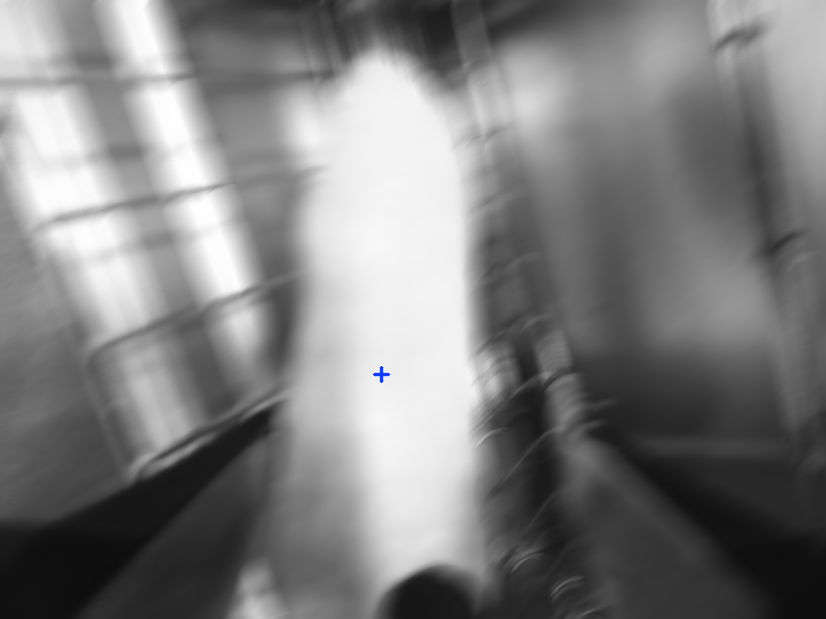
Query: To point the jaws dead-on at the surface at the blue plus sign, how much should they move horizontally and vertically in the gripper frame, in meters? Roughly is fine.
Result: left: 0.01 m and up: 0.02 m
